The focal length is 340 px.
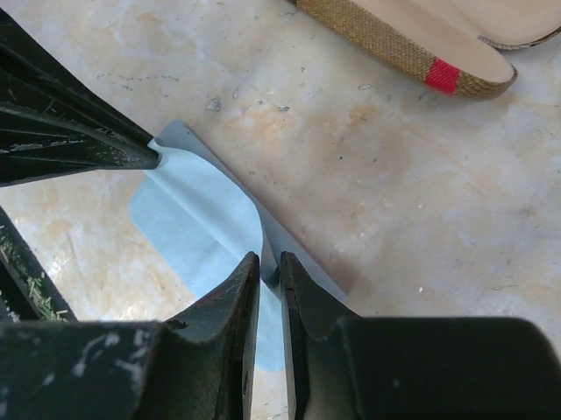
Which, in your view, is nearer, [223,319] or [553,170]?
[223,319]

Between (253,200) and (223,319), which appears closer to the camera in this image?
(223,319)

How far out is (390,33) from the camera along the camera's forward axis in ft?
0.365

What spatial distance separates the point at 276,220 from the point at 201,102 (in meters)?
0.085

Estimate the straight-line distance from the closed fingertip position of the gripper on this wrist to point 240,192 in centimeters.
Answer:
4.5

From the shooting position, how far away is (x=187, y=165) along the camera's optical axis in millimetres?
182

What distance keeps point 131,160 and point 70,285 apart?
0.115m

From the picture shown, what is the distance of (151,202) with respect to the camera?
0.681ft

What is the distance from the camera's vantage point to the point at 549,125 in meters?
0.140

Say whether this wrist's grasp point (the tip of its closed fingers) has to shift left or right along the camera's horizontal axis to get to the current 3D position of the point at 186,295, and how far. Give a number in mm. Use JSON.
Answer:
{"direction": "left", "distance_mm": 50}

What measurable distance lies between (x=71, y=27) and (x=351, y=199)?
0.238 metres

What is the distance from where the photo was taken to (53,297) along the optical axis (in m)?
0.249

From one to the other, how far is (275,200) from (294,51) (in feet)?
0.265

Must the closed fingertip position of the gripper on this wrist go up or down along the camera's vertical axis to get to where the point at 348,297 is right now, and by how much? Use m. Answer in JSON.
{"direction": "down", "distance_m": 0.020}

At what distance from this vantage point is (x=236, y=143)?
0.190 metres

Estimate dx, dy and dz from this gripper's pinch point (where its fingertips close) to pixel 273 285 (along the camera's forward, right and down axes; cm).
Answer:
(1.6, 0.0, 1.5)

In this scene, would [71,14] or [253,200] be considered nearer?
[253,200]

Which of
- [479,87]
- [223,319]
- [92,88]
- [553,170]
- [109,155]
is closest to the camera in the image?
[223,319]

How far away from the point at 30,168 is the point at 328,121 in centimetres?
14.5

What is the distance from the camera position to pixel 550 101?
140 millimetres

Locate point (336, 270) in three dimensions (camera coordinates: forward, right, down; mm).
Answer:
(166, 27, 28)

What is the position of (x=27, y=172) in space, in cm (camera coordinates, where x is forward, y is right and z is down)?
(16.0, -11.9, -1.9)

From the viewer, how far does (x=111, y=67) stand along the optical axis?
22.8 centimetres

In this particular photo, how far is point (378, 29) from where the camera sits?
11.3cm

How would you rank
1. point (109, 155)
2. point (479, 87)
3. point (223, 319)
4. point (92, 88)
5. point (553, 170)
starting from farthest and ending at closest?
point (92, 88) → point (109, 155) → point (553, 170) → point (479, 87) → point (223, 319)

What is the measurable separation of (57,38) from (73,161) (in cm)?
14.7

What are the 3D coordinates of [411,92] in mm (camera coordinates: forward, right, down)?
(160, 61, -57)
